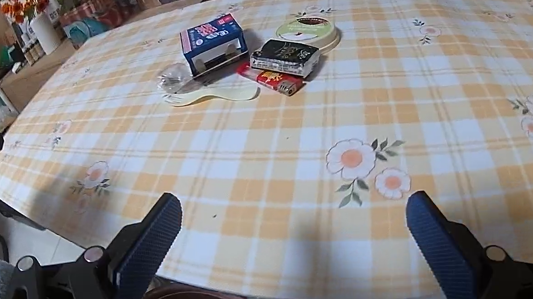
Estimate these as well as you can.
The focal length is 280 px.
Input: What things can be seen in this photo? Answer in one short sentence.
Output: There is a blue box, a black packet, a red packet, a round pale green item, a pale plastic utensil and a crumpled clear item, with gripper fingers at the bottom edge.
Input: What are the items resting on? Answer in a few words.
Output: A checked, floral tablecloth
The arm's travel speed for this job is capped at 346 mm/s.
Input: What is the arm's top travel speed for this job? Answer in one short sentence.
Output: The arm's travel speed is capped at 346 mm/s.
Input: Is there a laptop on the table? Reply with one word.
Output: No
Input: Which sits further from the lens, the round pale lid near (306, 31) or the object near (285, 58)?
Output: round pale lid
